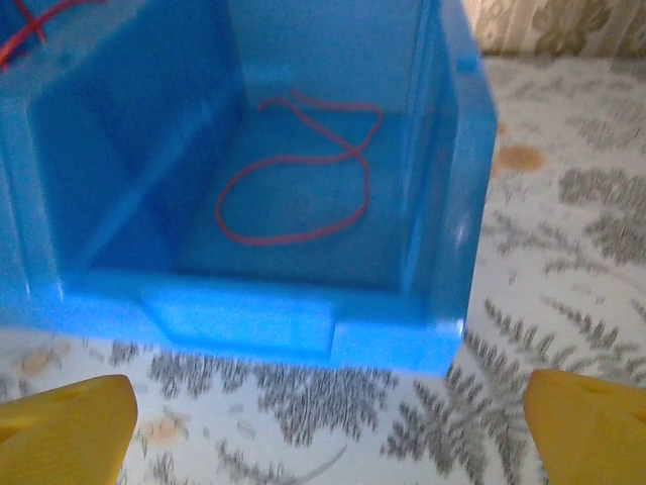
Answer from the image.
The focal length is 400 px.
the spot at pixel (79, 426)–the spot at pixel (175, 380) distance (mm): 110
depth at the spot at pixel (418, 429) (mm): 159
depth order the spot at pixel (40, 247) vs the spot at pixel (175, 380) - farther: spot at pixel (175, 380)
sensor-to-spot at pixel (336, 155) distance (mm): 279
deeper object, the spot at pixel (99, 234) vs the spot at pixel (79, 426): spot at pixel (99, 234)
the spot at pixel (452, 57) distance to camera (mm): 133
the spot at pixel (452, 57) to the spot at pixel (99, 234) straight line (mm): 148
